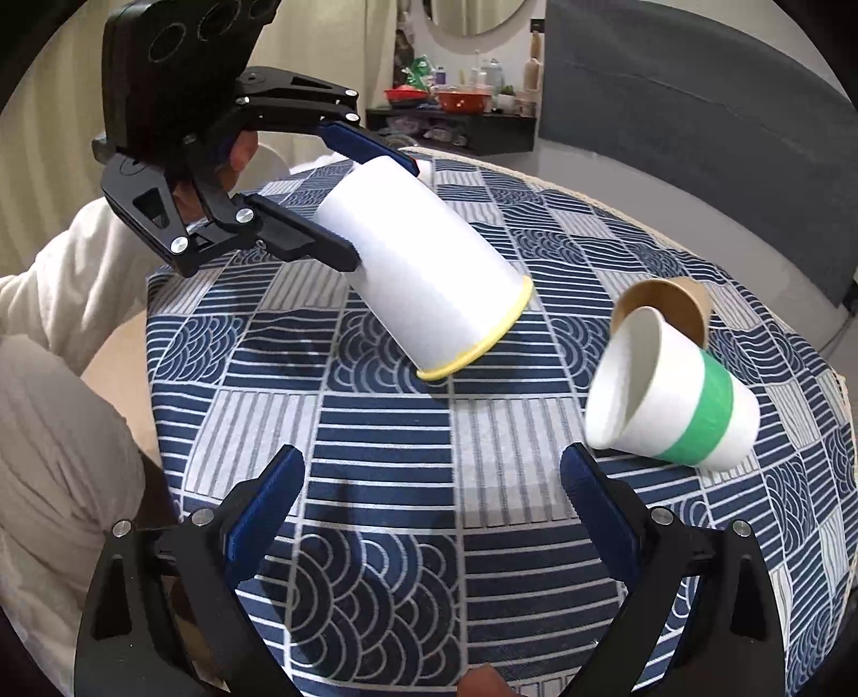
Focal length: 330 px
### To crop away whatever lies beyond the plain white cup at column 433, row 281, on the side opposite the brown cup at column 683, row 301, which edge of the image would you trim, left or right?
left

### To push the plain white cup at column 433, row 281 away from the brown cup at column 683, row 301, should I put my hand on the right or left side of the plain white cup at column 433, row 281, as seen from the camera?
right

